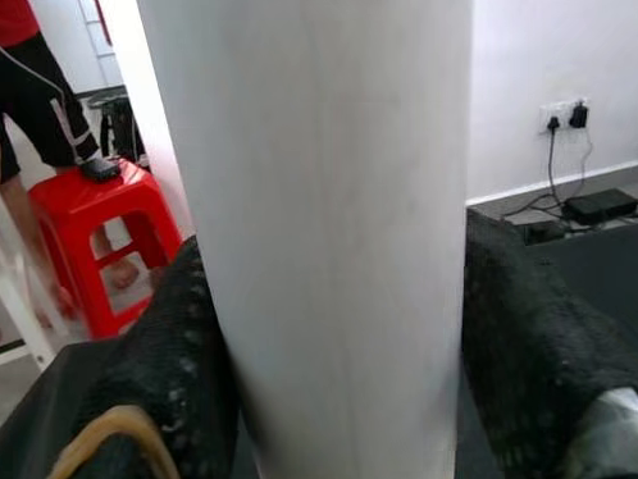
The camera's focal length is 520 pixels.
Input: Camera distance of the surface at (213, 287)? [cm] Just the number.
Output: 6.5
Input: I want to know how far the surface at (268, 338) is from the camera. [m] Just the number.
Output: 0.062
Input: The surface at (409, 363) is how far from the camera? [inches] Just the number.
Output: 2.5
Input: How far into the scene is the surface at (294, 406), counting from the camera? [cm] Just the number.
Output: 6.7
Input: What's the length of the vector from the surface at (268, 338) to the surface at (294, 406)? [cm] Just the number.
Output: 1.1
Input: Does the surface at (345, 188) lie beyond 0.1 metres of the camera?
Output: No
